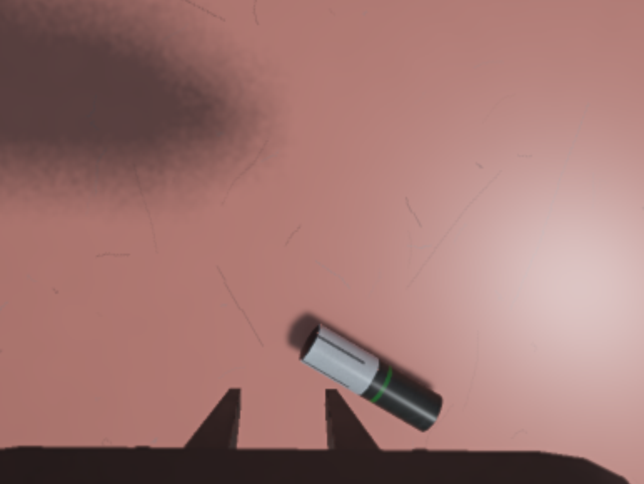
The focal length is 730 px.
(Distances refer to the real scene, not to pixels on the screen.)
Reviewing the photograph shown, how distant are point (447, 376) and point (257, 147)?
0.343 feet

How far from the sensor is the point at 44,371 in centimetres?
25.7

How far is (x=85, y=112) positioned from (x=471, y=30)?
0.128 m

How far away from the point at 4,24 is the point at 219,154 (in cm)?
8.0

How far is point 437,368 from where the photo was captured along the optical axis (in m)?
0.260

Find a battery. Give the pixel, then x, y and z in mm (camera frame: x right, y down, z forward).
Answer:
(371, 378), at (16, 45, 245)

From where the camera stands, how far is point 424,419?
24.9 cm

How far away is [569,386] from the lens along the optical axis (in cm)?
26.2

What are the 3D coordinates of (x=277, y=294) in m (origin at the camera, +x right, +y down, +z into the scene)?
(-0.015, 0.018, 0.253)

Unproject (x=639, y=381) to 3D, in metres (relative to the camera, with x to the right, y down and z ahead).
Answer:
(0.112, 0.049, 0.262)

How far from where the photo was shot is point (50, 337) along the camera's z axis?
0.835ft

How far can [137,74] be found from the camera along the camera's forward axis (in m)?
0.235

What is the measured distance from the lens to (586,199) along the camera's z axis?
24.7 centimetres

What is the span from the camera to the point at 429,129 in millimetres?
241
